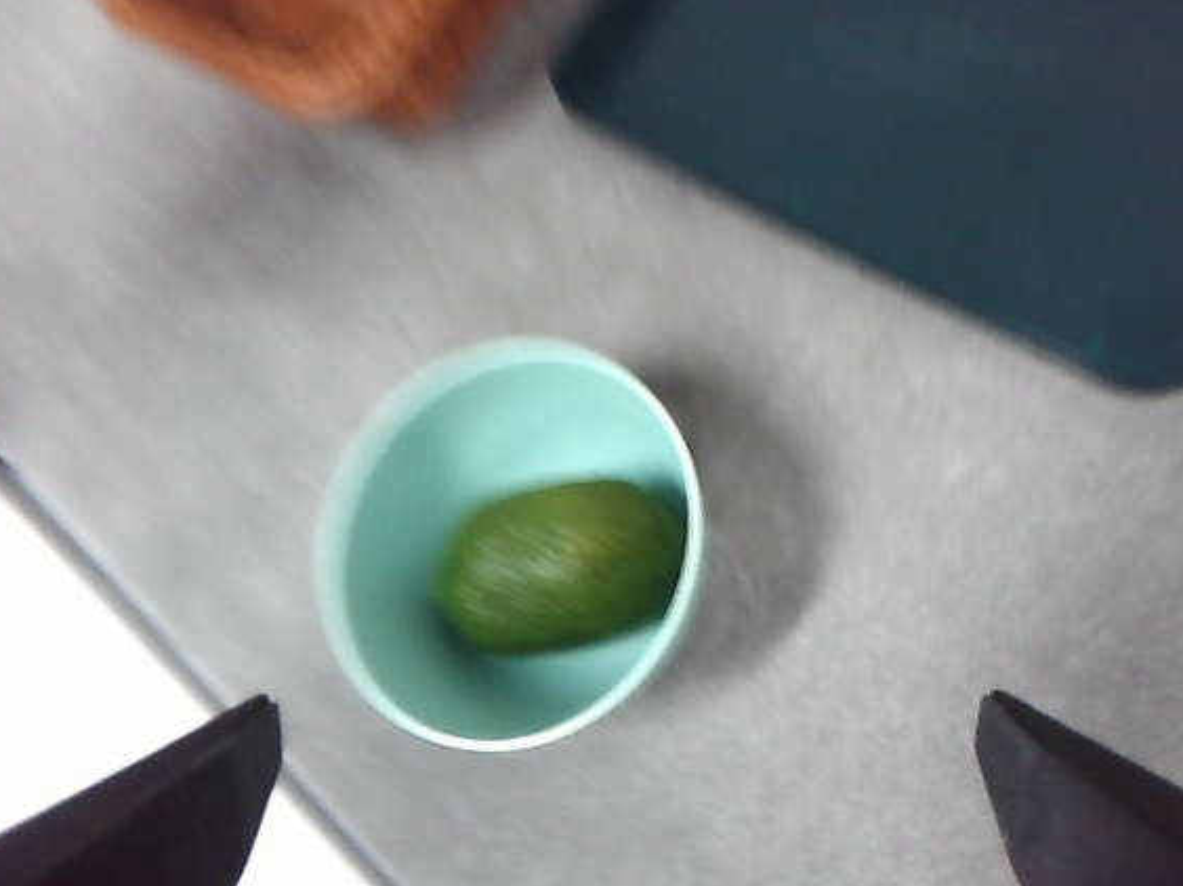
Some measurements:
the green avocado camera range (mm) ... 273
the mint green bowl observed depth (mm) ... 307
